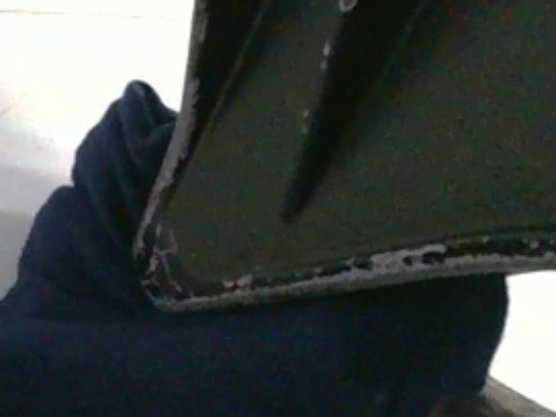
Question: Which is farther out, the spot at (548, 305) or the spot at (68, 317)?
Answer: the spot at (548, 305)

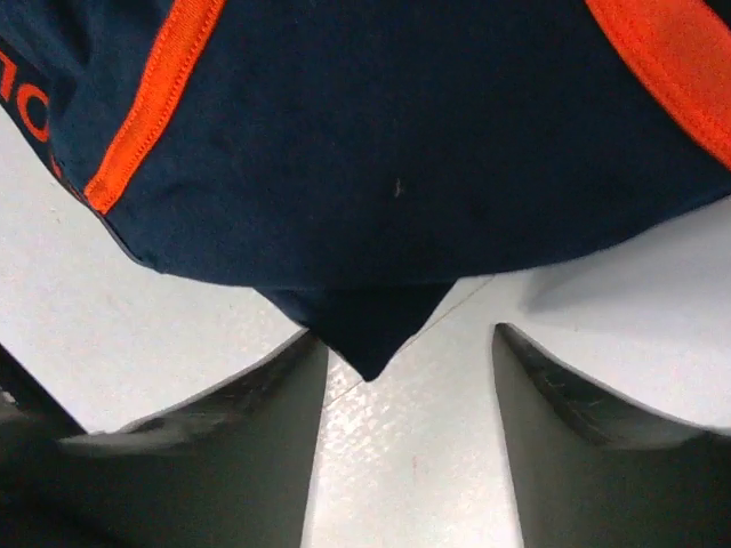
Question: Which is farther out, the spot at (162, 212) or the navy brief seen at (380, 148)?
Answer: the spot at (162, 212)

